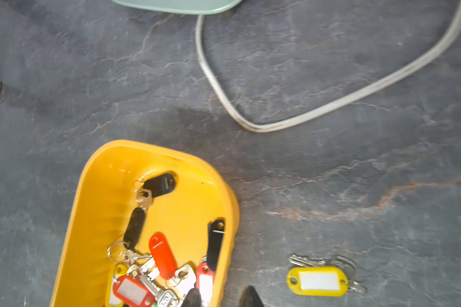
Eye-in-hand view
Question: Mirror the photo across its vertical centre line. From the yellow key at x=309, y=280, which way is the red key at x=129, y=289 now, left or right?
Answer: right

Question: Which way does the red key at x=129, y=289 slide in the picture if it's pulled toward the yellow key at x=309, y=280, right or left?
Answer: right

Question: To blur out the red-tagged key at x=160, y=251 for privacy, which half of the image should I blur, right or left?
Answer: left

